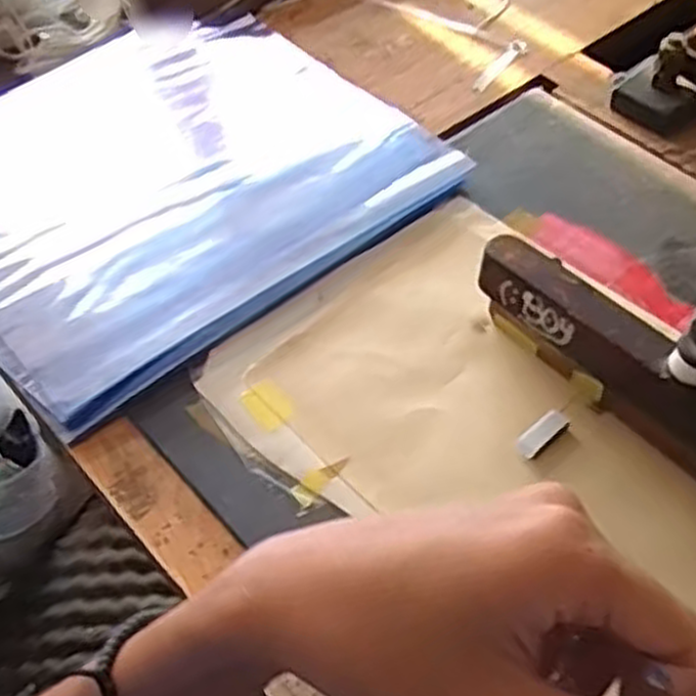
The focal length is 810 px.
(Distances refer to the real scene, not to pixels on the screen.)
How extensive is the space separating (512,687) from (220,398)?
0.934 feet

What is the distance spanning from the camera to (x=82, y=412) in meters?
0.437

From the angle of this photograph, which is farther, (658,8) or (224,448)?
(658,8)

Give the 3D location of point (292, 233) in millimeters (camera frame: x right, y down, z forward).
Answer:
(-34, -70, 506)

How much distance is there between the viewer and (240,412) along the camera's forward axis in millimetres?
442

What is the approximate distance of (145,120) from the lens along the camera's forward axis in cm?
72.1

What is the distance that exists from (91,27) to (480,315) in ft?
1.399

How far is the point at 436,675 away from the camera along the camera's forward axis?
20.2 cm

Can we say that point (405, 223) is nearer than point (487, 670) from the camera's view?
No

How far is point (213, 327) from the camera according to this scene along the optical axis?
0.472 meters

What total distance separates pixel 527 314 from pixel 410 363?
0.237ft

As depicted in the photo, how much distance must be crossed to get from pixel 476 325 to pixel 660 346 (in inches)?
4.57

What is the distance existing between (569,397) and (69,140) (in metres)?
0.482

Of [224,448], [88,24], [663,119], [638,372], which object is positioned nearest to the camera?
[638,372]

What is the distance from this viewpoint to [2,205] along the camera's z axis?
70.9 centimetres

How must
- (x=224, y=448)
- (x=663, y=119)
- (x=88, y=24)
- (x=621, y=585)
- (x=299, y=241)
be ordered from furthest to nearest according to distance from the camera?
(x=88, y=24) → (x=663, y=119) → (x=299, y=241) → (x=224, y=448) → (x=621, y=585)

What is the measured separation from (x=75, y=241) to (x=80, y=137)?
0.106 meters

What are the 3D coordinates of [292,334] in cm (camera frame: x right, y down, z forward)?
(-3.2, -0.8, 47.6)

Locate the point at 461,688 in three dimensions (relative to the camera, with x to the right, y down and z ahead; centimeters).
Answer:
(2.9, 8.7, 20.0)

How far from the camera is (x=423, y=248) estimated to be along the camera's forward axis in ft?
1.695

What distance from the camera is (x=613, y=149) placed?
0.587 metres

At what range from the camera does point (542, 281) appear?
41.7 cm
